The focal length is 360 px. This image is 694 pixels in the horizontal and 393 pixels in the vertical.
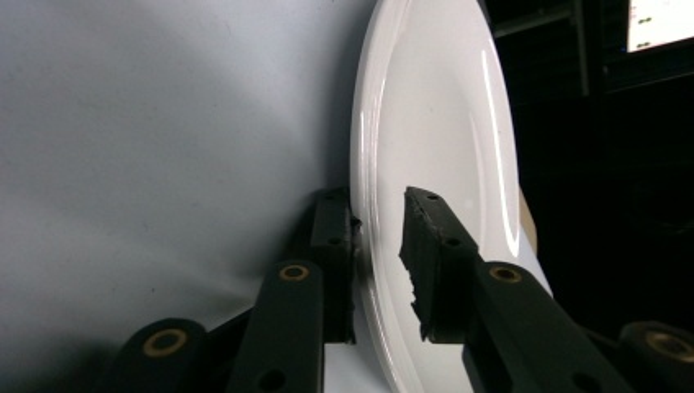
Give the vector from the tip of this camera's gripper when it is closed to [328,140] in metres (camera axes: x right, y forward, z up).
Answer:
(-0.016, 0.003, 0.026)

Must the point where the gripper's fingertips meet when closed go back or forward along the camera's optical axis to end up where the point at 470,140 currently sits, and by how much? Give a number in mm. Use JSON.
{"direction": "forward", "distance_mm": 108}

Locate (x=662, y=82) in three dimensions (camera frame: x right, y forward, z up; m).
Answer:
(1.026, 1.149, 0.372)

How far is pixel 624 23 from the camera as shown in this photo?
134.4 centimetres

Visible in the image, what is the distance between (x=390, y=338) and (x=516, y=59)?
1537 millimetres

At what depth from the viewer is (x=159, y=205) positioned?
7.3cm

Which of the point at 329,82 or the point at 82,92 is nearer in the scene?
the point at 82,92

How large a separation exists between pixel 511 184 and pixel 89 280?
9.79 inches

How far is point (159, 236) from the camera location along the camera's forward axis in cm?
7.2

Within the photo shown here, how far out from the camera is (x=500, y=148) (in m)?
0.239

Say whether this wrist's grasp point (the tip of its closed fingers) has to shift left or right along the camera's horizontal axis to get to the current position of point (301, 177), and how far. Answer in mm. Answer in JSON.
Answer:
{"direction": "left", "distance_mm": 23}

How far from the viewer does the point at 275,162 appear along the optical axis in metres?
0.098

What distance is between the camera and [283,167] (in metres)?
0.101

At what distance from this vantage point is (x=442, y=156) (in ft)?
0.605

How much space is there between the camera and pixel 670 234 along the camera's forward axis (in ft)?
3.788

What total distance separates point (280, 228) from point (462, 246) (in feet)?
0.163

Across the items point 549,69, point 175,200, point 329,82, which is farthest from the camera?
point 549,69

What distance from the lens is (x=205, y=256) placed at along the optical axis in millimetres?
80

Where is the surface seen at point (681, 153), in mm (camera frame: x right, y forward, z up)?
(1076, 1135, 141)

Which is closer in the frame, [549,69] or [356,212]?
[356,212]

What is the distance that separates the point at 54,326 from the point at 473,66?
22.2 centimetres

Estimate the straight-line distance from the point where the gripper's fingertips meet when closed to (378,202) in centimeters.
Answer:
0.6

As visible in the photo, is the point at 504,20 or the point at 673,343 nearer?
the point at 673,343

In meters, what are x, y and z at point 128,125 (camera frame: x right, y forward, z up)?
(-0.042, 0.069, 0.014)

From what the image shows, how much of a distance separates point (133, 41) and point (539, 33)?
1.580 m

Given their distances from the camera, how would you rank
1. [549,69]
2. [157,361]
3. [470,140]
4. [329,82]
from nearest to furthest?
1. [157,361]
2. [329,82]
3. [470,140]
4. [549,69]

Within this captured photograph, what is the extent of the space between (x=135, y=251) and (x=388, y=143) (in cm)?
8.7
